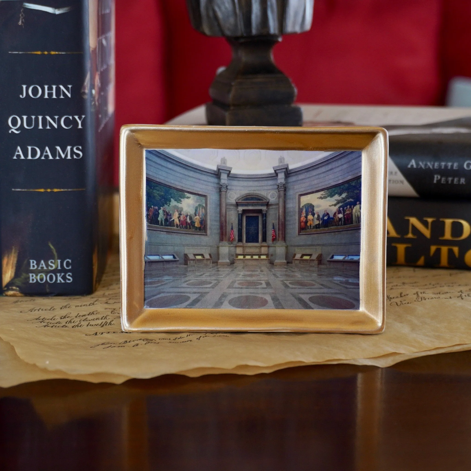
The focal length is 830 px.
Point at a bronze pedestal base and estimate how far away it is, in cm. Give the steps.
Location: (252, 88)
Edge pixels: (247, 37), (257, 124)
Span in pixels = sqrt((257 - 247)**2 + (124 - 37)**2) = 88 px
True span ~ 5.3 cm
Depth = focal length * true span / span in pixels = 830 * 5.3 / 88 = 50.0 cm
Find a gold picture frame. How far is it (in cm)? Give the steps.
Location: (251, 142)
Edge pixels: (121, 226), (385, 230)
Span in pixels = sqrt((385 - 121)**2 + (230 - 226)**2) = 264 px
True span ~ 12.6 cm
Depth = focal length * true span / span in pixels = 830 * 12.6 / 264 = 39.6 cm
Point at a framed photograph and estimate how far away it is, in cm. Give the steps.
Location: (253, 229)
Edge pixels: (121, 229), (385, 229)
Span in pixels = 385 - 121 = 264 px
True span ~ 12.7 cm
Depth = focal length * true span / span in pixels = 830 * 12.7 / 264 = 39.9 cm
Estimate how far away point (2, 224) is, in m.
0.432
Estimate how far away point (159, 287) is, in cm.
40.1
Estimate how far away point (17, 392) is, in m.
0.346
